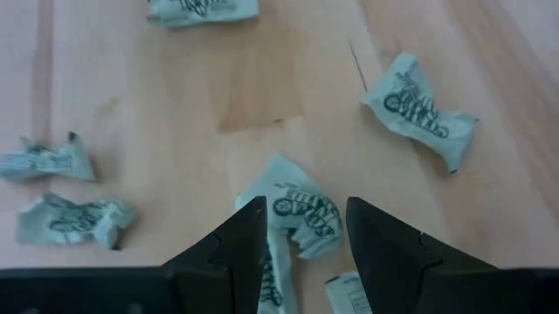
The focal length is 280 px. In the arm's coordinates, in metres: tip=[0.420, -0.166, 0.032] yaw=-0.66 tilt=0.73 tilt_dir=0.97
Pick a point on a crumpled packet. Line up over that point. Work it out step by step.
Crumpled packet: at (301, 208)
Going straight down, the gripper lands at: (307, 212)
Offset right in the image: about -0.002 m
Offset up in the image: about 0.001 m
Image right, in the arm's axes = (cos(yaw), sin(yaw)) = (cos(-0.66), sin(-0.66)) = (0.790, -0.613)
Image up, in the arm's axes = (-sin(yaw), cos(yaw)) = (0.613, 0.790)
Move = offset right * image right + offset up * image up = -0.002 * (0.790, -0.613) + 0.001 * (0.613, 0.790) = (-0.001, 0.002) m
New position = tip + move = (0.420, -0.166) + (-0.001, 0.002) = (0.419, -0.164) m
Distance to move = sqrt((-0.001)^2 + 0.002^2) = 0.002 m
Lined up before the move (within 0.02 m)? 0.002 < 0.02, so yes
